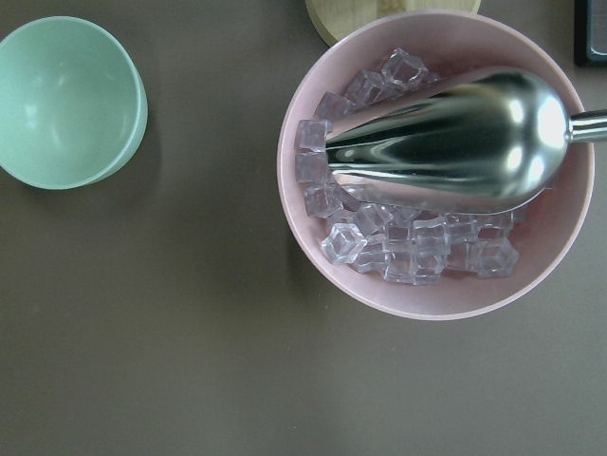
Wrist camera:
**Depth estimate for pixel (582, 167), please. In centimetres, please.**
28.0 cm.

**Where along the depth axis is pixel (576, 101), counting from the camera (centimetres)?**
27.1 cm.

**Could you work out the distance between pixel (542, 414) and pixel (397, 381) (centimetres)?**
12.3 cm.

